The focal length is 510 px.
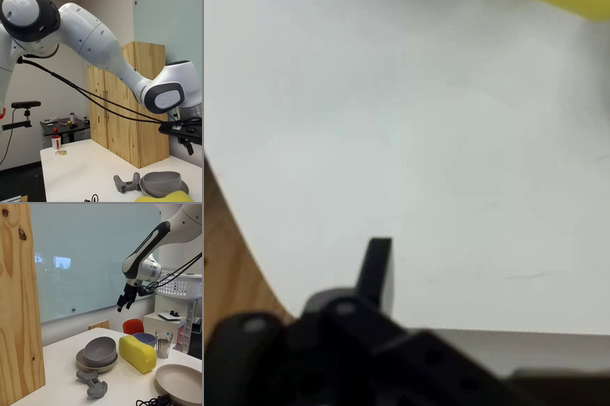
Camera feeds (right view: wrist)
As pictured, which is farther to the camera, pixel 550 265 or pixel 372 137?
pixel 550 265

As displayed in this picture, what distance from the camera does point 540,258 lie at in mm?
536

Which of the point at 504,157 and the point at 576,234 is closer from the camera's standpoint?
the point at 504,157

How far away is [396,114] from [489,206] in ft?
0.436

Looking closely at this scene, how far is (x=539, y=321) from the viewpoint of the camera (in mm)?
611

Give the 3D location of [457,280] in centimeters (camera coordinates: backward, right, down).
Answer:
(-57.0, 5.7, 8.7)

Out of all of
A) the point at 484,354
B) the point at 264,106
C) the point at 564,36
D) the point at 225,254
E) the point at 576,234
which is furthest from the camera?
the point at 225,254

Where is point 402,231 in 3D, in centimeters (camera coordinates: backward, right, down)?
(-52.3, -0.4, 2.9)

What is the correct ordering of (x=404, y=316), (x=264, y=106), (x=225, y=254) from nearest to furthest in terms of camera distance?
(x=264, y=106)
(x=404, y=316)
(x=225, y=254)

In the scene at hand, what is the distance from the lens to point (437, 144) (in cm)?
44.8

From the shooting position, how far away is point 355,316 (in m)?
0.113

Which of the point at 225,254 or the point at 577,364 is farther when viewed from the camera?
the point at 225,254

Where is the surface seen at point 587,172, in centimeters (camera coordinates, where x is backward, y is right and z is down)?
(-45.6, 16.4, -2.8)

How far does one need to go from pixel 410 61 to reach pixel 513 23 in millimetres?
83

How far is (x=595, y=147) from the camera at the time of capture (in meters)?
0.437

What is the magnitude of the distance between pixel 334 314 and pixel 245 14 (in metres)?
0.330

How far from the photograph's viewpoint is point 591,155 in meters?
0.443

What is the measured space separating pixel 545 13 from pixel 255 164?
283 mm

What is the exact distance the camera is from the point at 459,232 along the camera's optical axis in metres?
0.518

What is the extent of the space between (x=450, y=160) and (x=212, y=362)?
0.374m

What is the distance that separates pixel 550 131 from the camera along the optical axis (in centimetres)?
43.0

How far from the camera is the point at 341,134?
449mm

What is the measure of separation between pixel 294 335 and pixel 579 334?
1.983 feet
